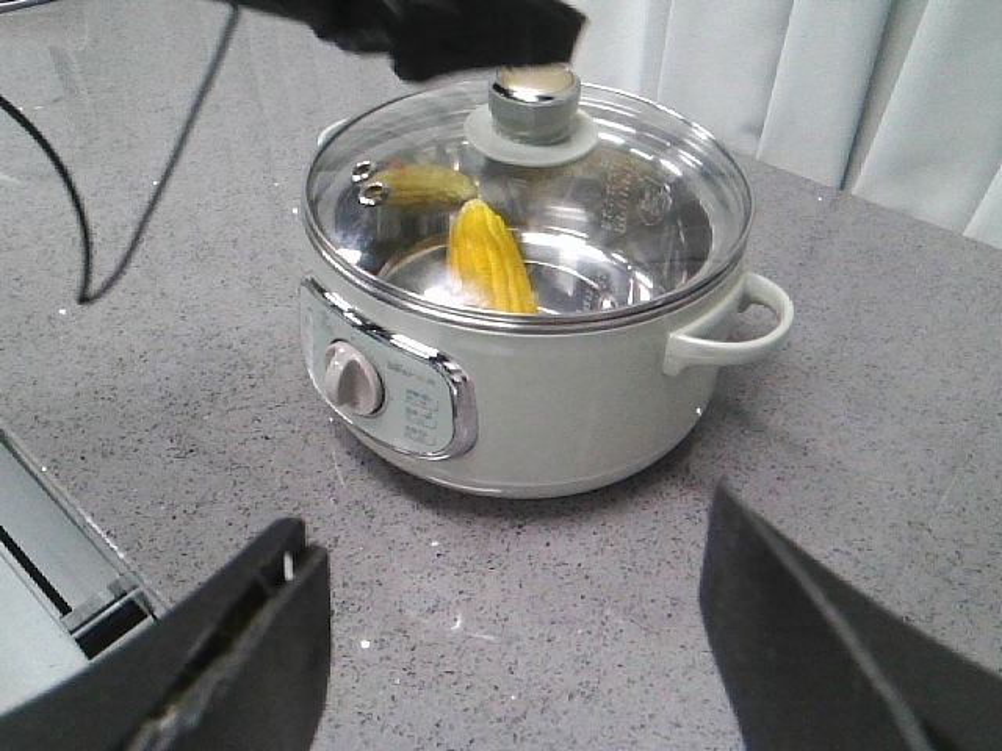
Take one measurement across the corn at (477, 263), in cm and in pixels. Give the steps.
Actual size ≈ 4.5 cm
Edge pixels: (449, 273), (519, 250)
Size in pixels = √((519 − 449)² + (273 − 250)²) = 74 px
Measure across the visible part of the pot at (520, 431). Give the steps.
Actual size ≈ 24.7 cm
Edge pixels: (307, 363), (750, 201)
Size in pixels = √((750 − 307)² + (363 − 201)²) = 472 px
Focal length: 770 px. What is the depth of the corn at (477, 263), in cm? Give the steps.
Depth = focal length × actual size / size in pixels = 770 × 4.5 / 74 = 46.8 cm
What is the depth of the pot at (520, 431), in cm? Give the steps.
Depth = focal length × actual size / size in pixels = 770 × 24.7 / 472 = 40.3 cm
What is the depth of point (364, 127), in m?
0.461
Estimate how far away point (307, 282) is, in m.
0.393
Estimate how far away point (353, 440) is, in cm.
46.3
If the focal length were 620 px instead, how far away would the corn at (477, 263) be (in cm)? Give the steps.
Depth = focal length × actual size / size in pixels = 620 × 4.5 / 74 = 37.7 cm
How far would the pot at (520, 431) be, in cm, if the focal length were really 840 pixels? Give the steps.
Depth = focal length × actual size / size in pixels = 840 × 24.7 / 472 = 44.0 cm
